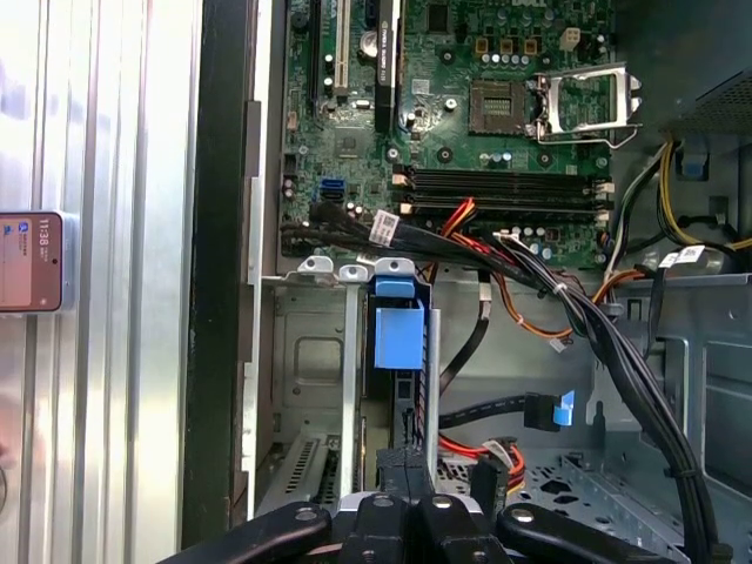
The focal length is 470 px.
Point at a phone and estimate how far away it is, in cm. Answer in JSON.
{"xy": [31, 261], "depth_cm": 34.5}
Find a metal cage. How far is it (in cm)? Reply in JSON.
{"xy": [308, 353], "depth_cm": 35.2}
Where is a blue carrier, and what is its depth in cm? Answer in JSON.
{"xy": [396, 335], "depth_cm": 20.2}
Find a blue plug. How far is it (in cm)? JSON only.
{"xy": [550, 409], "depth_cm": 17.6}
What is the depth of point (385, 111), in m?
0.286
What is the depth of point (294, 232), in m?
0.307
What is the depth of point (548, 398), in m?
0.177
